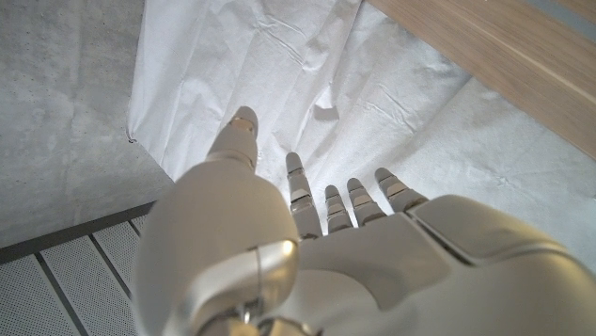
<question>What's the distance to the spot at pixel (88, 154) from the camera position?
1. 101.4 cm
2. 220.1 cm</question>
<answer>1. 101.4 cm</answer>
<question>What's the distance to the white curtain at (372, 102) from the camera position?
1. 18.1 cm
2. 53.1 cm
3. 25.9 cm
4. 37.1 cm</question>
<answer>2. 53.1 cm</answer>
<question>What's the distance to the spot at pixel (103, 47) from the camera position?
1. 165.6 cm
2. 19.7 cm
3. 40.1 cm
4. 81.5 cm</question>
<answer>4. 81.5 cm</answer>
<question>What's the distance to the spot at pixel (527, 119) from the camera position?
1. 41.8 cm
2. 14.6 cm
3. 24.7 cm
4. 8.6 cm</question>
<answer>1. 41.8 cm</answer>
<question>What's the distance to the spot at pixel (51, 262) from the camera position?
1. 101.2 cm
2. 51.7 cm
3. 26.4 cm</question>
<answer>1. 101.2 cm</answer>
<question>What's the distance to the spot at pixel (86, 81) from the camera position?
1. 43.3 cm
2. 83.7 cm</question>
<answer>2. 83.7 cm</answer>
